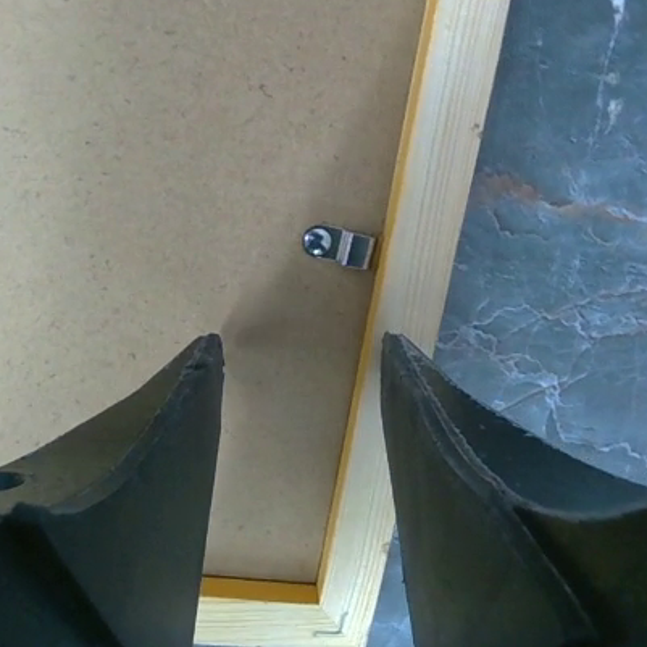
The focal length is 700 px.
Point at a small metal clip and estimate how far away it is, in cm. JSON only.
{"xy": [331, 242], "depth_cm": 15.6}
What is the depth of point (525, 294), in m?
0.174
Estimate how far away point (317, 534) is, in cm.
17.5
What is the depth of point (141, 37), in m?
0.144
